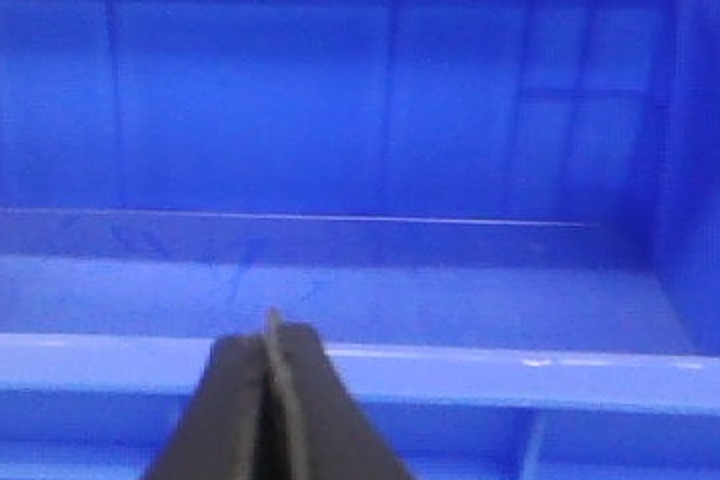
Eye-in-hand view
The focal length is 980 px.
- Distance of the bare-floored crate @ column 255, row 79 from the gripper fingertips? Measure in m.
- It's 0.385 metres.
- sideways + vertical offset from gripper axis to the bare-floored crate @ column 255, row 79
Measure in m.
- You'd move 0.002 metres to the left and 0.077 metres down.
